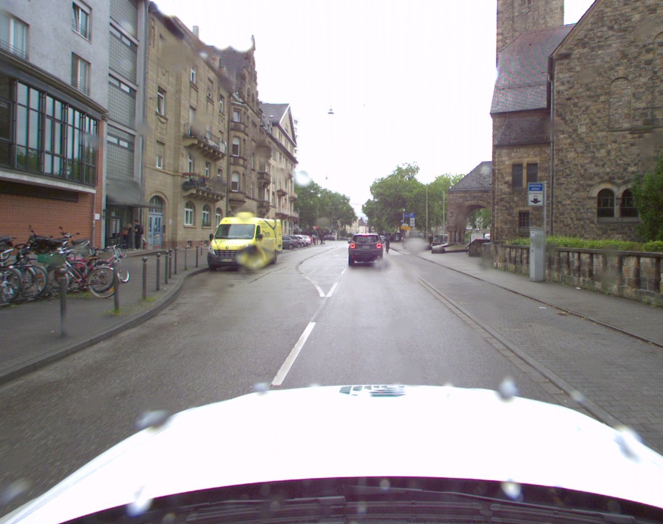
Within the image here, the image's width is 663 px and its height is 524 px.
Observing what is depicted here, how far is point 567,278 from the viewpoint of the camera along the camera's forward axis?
11398mm

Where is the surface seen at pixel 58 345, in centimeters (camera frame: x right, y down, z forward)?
(-348, 104, 560)

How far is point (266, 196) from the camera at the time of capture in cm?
5692

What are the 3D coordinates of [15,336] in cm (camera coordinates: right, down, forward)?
(-438, 99, 610)

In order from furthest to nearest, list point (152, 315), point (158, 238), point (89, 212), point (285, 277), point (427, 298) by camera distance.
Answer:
point (158, 238)
point (89, 212)
point (285, 277)
point (427, 298)
point (152, 315)

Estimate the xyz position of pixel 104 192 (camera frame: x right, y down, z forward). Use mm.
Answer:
(-12018, -3728, 22382)

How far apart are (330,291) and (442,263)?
1211 centimetres

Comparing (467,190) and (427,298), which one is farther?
(467,190)

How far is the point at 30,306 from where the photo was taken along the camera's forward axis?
8.19 metres

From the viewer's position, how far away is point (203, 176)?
31.2 metres

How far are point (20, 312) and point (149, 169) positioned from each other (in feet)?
68.6

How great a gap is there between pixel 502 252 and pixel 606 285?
301 inches

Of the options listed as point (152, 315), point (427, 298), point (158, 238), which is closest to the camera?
point (152, 315)

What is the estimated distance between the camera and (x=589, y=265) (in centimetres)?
1015

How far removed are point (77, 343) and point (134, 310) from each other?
91.7 inches

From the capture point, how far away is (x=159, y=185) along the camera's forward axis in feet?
91.4

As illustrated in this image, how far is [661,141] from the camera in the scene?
16886 millimetres

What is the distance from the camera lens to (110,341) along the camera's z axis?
20.4ft

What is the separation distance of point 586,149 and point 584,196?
2309mm

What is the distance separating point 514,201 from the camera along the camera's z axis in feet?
73.3

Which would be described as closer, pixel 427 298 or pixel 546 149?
pixel 427 298

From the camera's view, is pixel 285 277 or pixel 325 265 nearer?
pixel 285 277

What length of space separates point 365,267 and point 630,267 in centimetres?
1192
